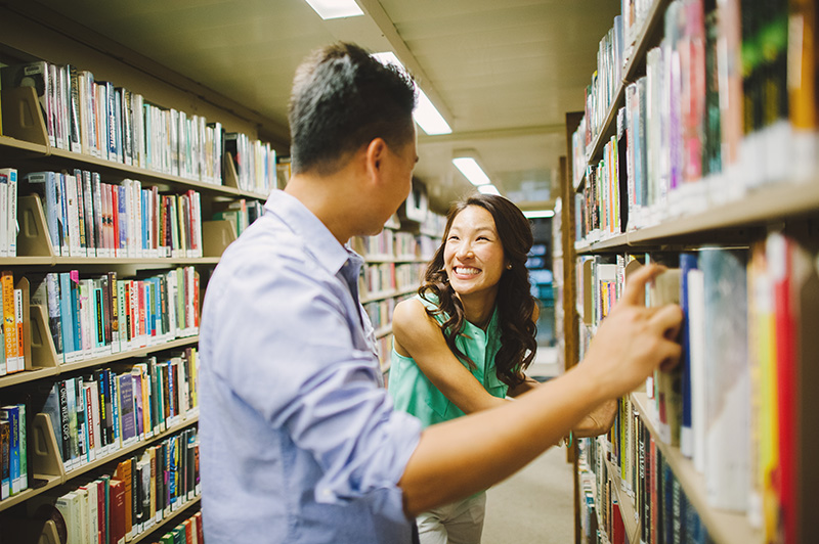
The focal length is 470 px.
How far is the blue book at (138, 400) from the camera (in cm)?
203.9
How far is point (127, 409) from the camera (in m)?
1.978
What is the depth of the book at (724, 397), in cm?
58.3
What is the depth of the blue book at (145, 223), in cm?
211.7
